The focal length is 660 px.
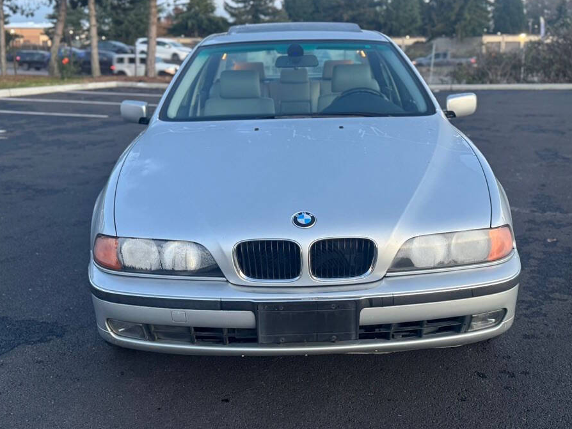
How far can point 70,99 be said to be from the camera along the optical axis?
16220 millimetres

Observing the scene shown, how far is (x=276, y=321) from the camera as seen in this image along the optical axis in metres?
2.49

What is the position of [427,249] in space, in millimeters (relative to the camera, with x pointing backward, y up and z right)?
(-2586, -136, 558)

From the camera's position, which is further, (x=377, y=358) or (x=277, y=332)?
(x=377, y=358)

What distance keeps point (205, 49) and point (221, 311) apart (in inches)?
97.0

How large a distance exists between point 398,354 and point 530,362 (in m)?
0.61

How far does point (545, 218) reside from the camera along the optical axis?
5.39 metres

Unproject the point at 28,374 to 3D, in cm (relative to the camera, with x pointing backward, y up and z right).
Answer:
(-307, -73, -118)

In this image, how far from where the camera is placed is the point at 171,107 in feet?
13.2

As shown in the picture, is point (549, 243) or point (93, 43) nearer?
point (549, 243)

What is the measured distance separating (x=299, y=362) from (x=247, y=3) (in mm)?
61239

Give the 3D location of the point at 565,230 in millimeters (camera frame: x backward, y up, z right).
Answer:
(-5058, -124, 2167)

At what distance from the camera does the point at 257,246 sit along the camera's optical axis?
255 centimetres

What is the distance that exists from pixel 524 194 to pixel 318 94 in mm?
2958

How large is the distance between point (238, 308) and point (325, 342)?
0.36 m

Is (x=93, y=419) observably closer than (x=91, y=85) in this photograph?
Yes

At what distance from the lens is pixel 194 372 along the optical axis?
10.1 ft

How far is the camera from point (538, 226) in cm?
517

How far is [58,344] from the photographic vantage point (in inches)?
132

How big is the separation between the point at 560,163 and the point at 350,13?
5602cm

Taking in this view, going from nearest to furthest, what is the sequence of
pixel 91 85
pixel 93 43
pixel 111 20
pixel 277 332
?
pixel 277 332, pixel 91 85, pixel 93 43, pixel 111 20

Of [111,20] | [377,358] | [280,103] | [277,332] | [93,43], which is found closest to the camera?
[277,332]

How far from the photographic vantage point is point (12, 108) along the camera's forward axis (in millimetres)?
13948
